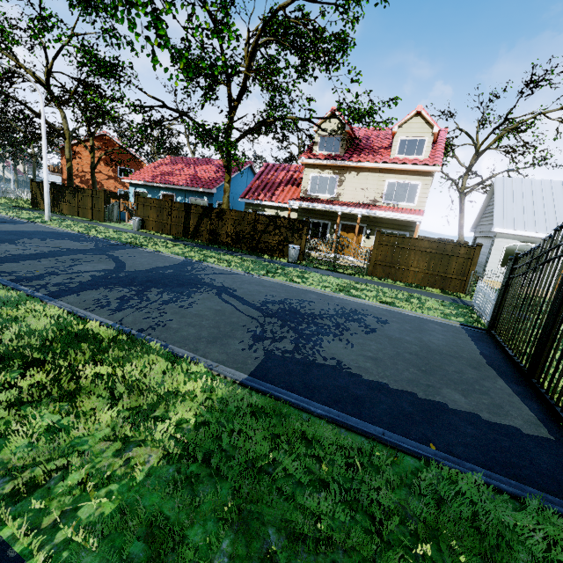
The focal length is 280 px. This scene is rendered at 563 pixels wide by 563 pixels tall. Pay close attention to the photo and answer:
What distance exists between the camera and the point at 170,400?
3.70 metres

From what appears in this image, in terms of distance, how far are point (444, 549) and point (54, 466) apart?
3.58 metres

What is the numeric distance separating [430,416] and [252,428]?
2.79 m

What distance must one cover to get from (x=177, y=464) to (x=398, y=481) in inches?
93.0

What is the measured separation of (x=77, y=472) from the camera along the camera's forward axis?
2.63 m

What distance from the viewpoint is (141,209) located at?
821 inches

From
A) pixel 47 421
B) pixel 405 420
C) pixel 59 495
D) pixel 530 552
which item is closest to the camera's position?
pixel 59 495

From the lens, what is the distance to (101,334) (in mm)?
5285

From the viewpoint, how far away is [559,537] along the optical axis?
2.66 meters

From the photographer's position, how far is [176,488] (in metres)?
2.62

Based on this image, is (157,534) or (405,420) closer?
(157,534)

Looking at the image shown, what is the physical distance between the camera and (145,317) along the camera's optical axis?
646 cm

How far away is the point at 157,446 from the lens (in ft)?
9.85

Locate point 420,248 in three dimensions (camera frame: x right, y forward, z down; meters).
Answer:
(6.77, 13.67, -1.60)

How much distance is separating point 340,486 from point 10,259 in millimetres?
11988

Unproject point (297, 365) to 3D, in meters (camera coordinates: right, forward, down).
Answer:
(0.31, 5.28, 1.58)

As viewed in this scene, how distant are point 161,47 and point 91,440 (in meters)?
11.8

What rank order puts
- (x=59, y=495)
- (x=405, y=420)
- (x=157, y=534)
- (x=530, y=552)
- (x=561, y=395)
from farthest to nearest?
1. (x=561, y=395)
2. (x=405, y=420)
3. (x=530, y=552)
4. (x=59, y=495)
5. (x=157, y=534)

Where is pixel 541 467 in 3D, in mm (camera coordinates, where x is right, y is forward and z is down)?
(3360, 3639, 2405)

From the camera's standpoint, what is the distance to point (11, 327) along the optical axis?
4.88m

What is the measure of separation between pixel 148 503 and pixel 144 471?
0.35 meters

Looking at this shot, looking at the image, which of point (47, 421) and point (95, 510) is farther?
point (47, 421)

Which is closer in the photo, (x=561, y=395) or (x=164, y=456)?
(x=164, y=456)
